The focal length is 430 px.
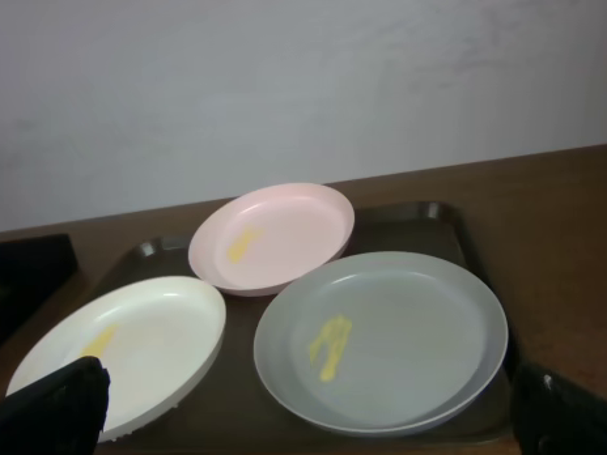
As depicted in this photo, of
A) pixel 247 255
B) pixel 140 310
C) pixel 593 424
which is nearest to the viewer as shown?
pixel 593 424

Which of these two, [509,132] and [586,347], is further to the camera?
[509,132]

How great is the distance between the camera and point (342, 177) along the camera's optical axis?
24.73 inches

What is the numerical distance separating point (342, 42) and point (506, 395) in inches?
17.58

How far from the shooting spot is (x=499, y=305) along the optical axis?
30.5 cm

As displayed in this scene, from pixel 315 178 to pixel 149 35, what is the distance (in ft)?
0.979

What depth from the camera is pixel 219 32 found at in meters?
0.553

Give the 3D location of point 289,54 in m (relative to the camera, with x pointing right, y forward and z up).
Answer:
(-0.018, 0.556, 0.228)

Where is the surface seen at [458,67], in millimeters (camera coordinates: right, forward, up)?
(198, 537, 205)

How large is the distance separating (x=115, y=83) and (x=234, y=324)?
419 millimetres

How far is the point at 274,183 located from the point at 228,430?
412mm

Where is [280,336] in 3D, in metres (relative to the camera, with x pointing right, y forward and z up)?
(-0.019, 0.345, -0.089)

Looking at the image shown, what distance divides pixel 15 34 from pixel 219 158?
0.326 meters

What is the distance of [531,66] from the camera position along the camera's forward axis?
1.721 feet

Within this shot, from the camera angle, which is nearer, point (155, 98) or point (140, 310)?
point (140, 310)

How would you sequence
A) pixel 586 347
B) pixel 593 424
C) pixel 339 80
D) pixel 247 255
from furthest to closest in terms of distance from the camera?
1. pixel 339 80
2. pixel 247 255
3. pixel 586 347
4. pixel 593 424

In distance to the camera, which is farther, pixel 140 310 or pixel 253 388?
pixel 140 310

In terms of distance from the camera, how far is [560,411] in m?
0.076

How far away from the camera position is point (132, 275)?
51.4 centimetres

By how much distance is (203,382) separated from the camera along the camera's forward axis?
33.6cm

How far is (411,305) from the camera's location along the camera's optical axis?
35.0 centimetres

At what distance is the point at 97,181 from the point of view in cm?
68.4

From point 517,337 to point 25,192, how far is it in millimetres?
759
